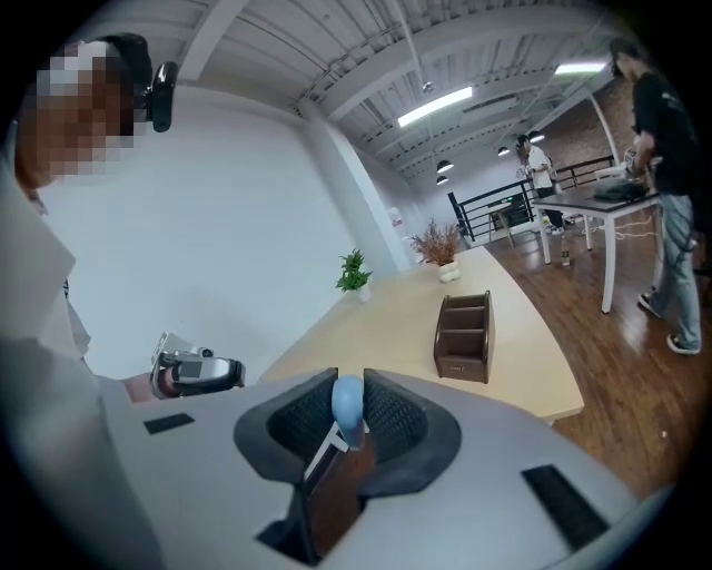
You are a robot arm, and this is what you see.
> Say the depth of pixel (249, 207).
Approximately 85.1 centimetres.
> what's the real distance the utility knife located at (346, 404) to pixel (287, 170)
It comes to 146.1 centimetres.
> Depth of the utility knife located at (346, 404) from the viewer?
Approximately 8.9 centimetres.
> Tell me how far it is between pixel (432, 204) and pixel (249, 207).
My estimate is 526.5 centimetres.
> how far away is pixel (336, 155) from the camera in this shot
Depth: 133.6 centimetres.
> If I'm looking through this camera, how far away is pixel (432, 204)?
The depth is 467.9 centimetres.
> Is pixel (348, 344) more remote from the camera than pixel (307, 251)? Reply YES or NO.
NO
